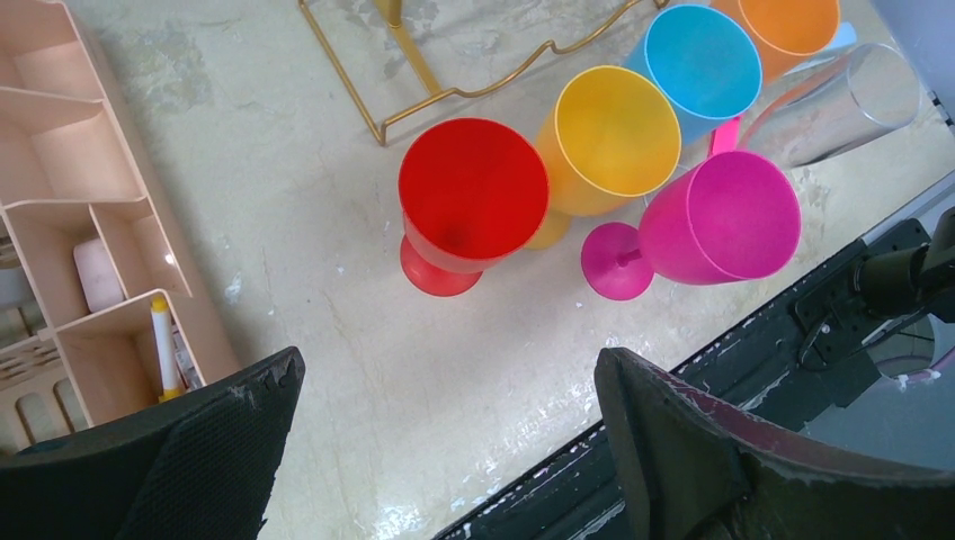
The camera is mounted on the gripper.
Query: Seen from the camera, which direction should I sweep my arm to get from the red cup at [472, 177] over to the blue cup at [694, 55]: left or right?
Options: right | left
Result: right
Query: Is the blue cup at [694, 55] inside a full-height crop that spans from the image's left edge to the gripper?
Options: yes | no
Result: no
